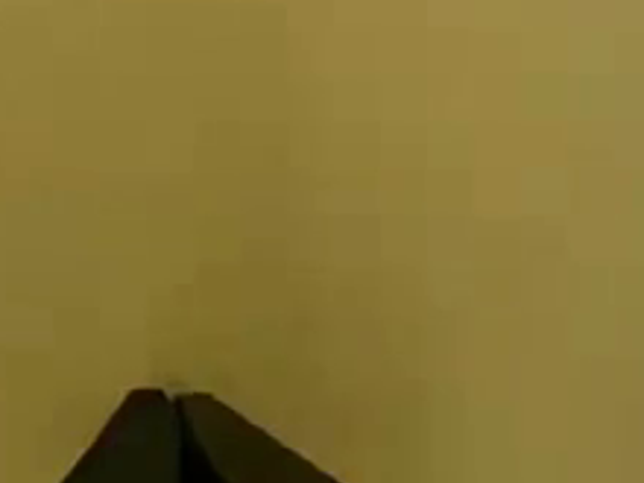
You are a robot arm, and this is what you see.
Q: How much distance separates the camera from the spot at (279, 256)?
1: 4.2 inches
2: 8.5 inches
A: 1
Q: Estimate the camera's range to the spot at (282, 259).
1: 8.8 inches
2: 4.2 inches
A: 2
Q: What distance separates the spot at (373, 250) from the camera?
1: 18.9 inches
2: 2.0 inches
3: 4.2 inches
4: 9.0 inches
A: 3
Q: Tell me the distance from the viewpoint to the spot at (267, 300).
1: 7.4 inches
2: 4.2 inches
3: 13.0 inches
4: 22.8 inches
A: 2
